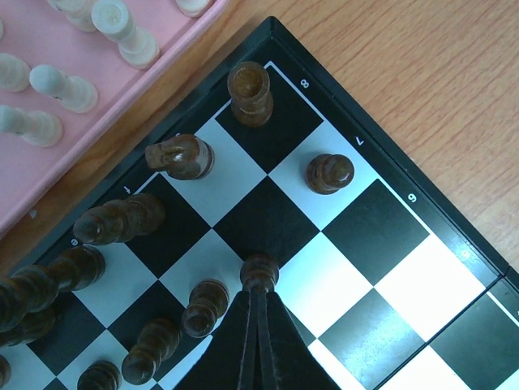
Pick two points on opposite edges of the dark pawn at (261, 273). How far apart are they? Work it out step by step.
True size: about 1.5 cm
Endpoints: (240, 273), (278, 273)
Size in the image = 278 - 240 = 38 px
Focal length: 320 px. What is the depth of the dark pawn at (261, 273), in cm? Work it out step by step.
Distance = focal length * true size / size in the image = 320 * 1.5 / 38 = 12.6 cm
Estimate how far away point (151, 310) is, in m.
0.133
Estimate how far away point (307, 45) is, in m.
0.143
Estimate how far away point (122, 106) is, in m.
0.133
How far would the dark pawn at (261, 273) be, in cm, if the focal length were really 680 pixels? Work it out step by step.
Distance = focal length * true size / size in the image = 680 * 1.5 / 38 = 26.8 cm
